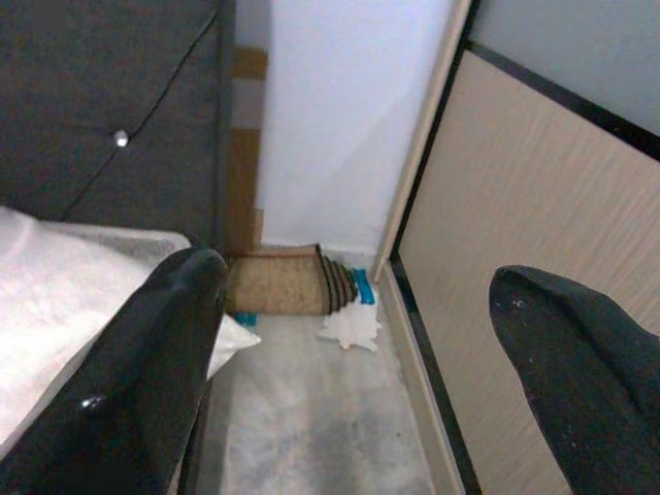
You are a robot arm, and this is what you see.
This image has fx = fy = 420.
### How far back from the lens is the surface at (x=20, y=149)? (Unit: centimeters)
57.8 cm

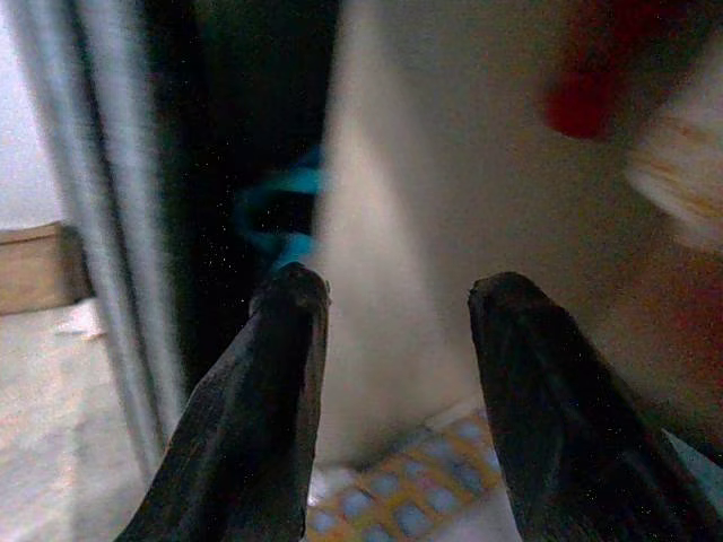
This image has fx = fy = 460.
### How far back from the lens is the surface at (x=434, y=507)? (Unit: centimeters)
44.5 cm

